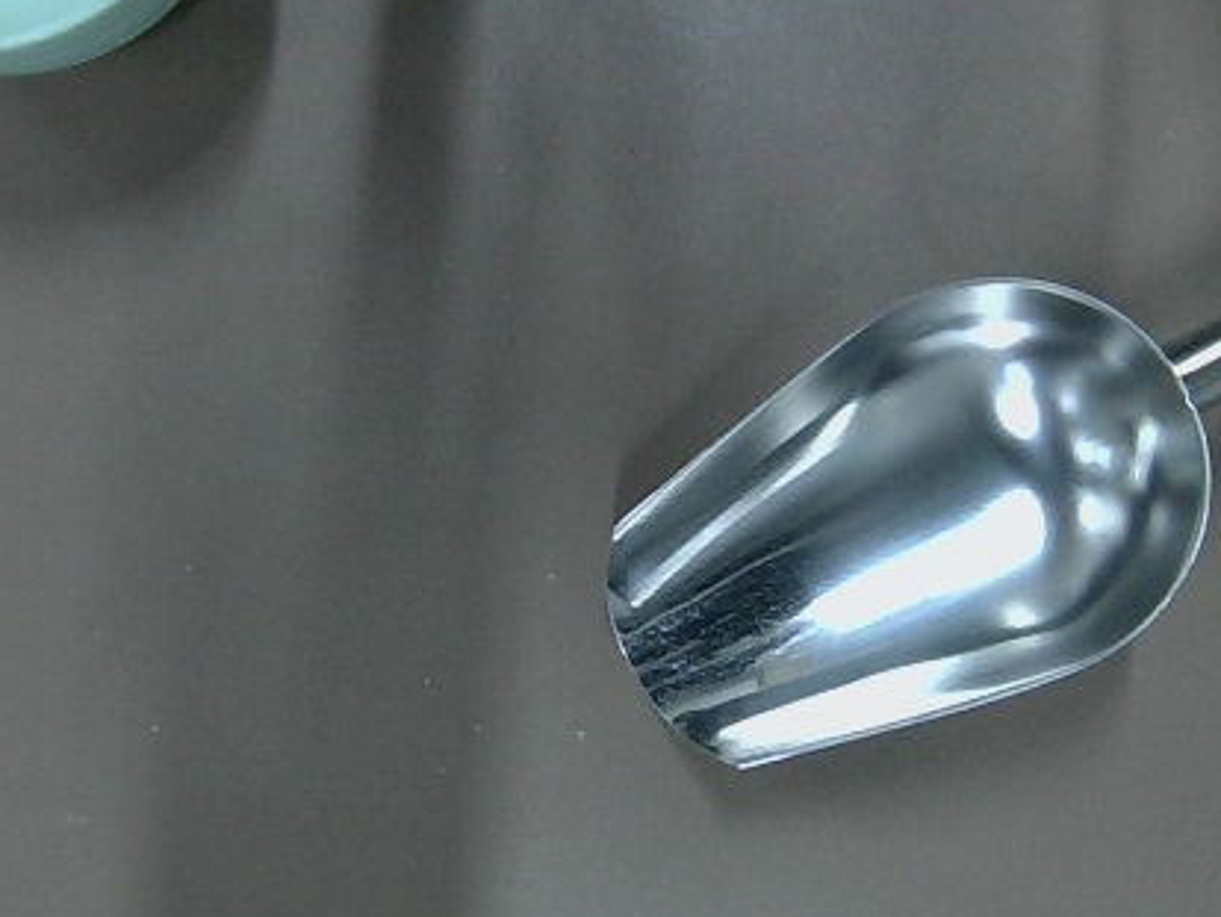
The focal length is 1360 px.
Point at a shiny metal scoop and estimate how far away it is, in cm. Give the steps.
Location: (906, 517)
Edge pixels: (1018, 277), (1138, 635)
Size in pixels = sqrt((1138 - 1018)**2 + (635 - 277)**2) = 378 px
Physical size ~ 9.0 cm
Depth = focal length * physical size / size in pixels = 1360 * 9.0 / 378 = 32.4 cm
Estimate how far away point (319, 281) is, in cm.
37.2
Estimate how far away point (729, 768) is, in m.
0.36
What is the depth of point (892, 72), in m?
0.37
